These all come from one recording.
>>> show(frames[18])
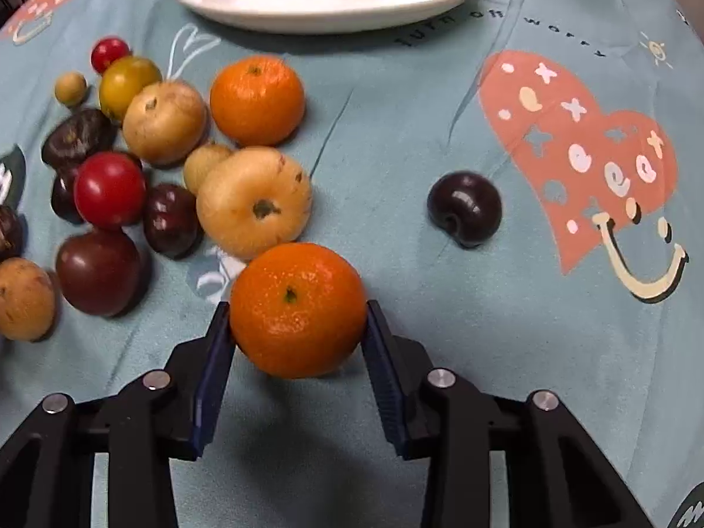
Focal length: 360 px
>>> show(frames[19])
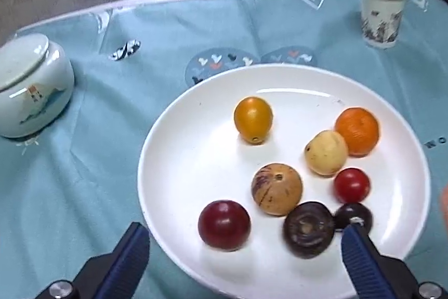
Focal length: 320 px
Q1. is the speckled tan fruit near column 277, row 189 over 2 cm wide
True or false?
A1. true

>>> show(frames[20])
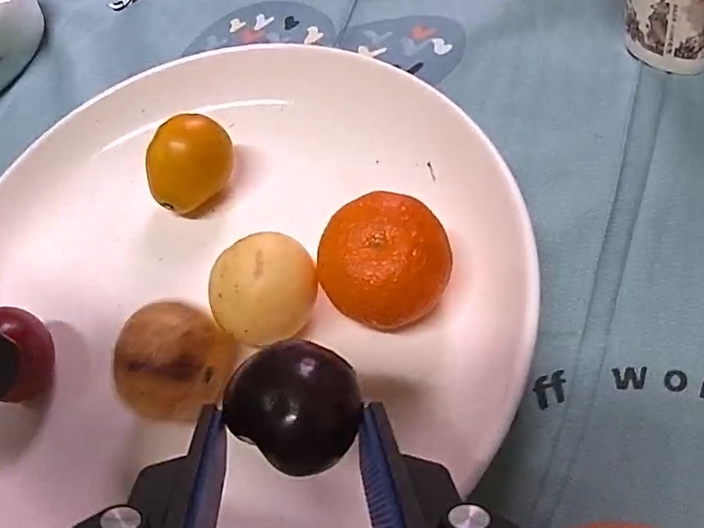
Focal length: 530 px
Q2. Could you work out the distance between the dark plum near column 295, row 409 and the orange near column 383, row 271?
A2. 6.8 cm

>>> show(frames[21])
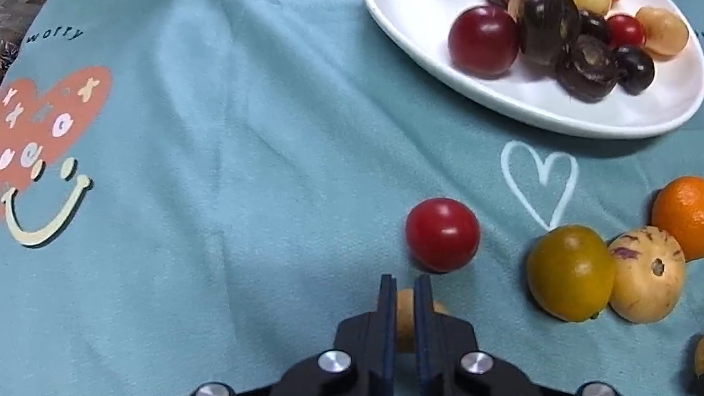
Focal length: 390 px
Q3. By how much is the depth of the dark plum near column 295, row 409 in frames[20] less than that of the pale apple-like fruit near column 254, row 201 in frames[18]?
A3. 2.6 cm

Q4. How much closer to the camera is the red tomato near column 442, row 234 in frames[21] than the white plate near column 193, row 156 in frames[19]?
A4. 14.5 cm

